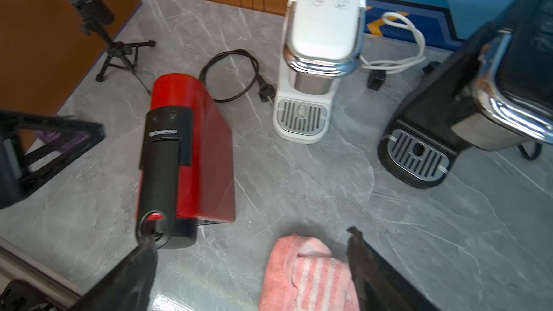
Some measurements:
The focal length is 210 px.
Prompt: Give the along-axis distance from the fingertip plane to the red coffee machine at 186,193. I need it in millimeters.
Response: 125 millimeters

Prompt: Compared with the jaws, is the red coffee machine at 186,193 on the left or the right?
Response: Left

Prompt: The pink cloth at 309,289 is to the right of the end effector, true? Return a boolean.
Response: True

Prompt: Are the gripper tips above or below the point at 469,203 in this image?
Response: Below

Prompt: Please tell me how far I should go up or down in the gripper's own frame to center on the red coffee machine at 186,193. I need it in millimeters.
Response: 85 millimeters down

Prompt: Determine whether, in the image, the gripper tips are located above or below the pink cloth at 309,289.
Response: Above

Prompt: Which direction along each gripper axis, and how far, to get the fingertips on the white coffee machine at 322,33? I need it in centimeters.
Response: 8.3 centimeters to the right, 6.6 centimeters up, 22.2 centimeters forward

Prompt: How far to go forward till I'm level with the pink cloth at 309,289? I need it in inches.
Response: 4.8 inches

